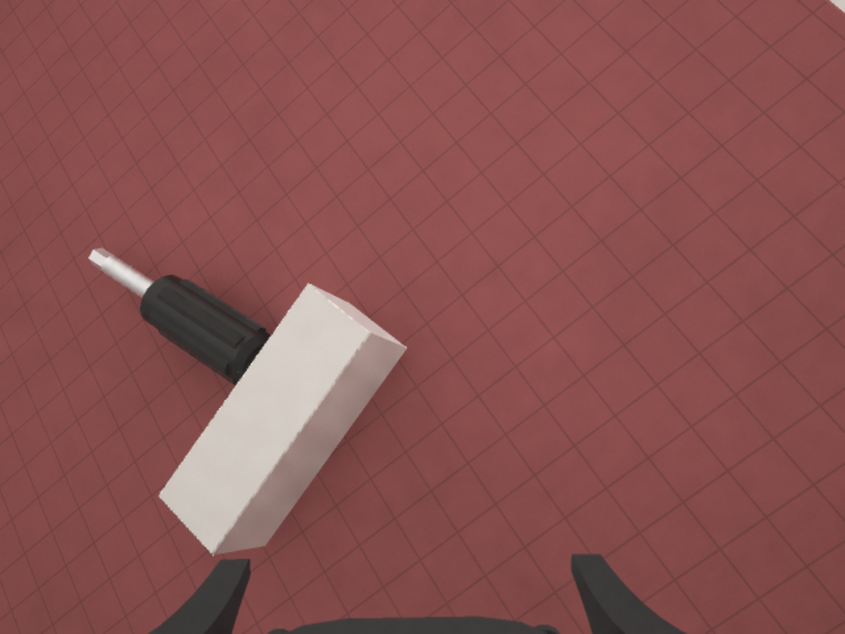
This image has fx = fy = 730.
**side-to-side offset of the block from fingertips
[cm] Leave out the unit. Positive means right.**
-4.6

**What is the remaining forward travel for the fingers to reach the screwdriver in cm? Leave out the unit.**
15.0

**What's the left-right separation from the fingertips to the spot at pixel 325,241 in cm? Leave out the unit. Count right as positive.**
-3.5

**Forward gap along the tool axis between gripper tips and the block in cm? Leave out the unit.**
10.7

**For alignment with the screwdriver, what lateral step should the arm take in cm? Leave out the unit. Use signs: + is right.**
-8.8

